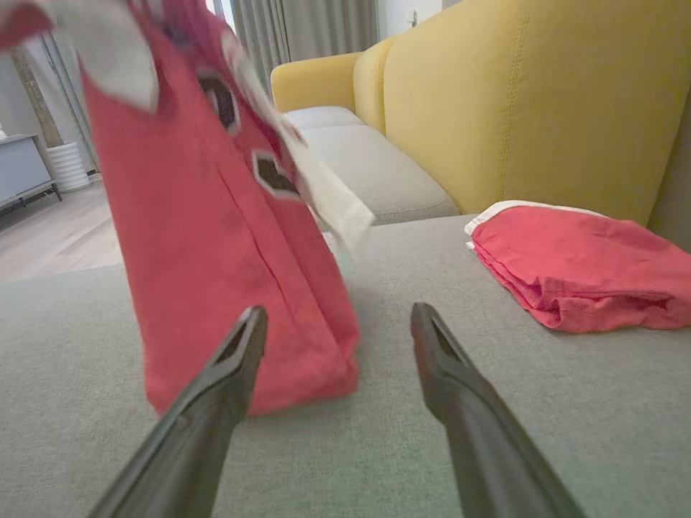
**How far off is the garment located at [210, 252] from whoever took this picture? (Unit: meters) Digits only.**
0.189

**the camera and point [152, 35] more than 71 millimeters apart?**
yes

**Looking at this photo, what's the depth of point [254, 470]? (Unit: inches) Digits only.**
7.1

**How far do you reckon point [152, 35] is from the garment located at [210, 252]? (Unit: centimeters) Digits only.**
10.5

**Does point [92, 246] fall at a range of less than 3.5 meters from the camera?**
yes

